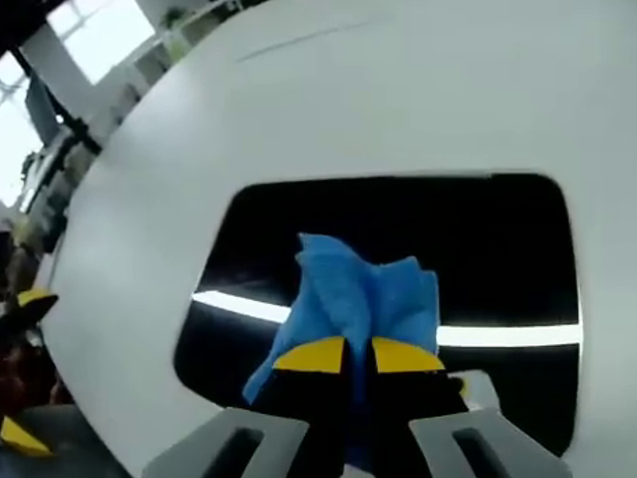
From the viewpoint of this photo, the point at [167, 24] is 270 cm away.
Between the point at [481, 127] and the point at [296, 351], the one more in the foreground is the point at [296, 351].
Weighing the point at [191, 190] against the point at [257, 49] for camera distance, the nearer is the point at [191, 190].
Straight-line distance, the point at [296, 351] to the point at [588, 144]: 21 cm.
